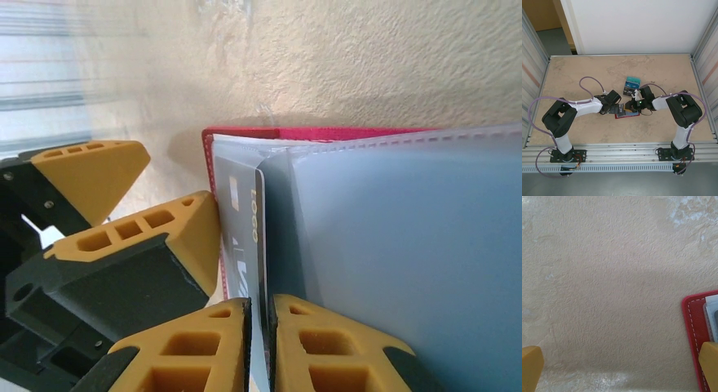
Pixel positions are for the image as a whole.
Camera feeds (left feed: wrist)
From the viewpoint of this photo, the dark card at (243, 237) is 4.4 in away.
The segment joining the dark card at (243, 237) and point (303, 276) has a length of 1.1 in.
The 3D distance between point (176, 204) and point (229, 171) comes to 1.1 in.
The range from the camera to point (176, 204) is 5.1 in.
